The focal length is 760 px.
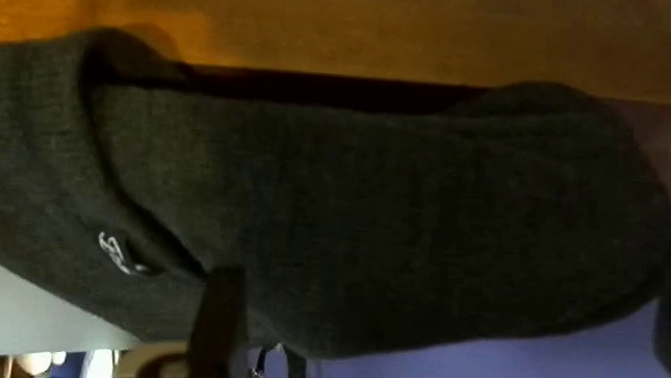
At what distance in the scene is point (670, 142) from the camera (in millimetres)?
320

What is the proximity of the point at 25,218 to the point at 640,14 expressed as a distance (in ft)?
0.79

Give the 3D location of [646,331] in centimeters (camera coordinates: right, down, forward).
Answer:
(17.3, 8.0, 43.0)

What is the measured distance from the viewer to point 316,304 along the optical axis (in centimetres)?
18.8

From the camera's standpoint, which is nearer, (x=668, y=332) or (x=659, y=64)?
(x=668, y=332)

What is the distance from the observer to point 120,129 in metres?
0.18

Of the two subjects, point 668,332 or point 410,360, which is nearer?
point 668,332

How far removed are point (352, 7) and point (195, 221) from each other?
0.341 feet

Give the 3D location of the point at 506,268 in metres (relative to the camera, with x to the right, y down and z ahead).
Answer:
(0.042, 0.020, 0.191)

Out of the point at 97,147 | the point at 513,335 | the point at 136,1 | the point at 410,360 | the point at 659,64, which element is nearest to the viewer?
the point at 97,147

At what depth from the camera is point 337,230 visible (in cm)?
18.3

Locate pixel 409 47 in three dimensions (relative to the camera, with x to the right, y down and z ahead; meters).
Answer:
(0.024, -0.046, 0.252)

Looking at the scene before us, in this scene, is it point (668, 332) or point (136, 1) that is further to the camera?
point (136, 1)

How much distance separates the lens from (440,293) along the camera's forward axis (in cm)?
18.9

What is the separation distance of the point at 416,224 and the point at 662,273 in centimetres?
7.0

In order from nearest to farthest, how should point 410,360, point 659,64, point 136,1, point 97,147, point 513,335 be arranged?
point 97,147
point 513,335
point 136,1
point 659,64
point 410,360

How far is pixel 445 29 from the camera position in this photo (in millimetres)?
262

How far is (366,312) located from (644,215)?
7.9 cm

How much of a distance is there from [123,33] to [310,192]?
0.210 ft

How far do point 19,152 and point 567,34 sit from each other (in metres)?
0.20

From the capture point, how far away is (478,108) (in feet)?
0.76

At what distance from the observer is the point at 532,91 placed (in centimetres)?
24.2

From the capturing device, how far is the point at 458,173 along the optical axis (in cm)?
18.8
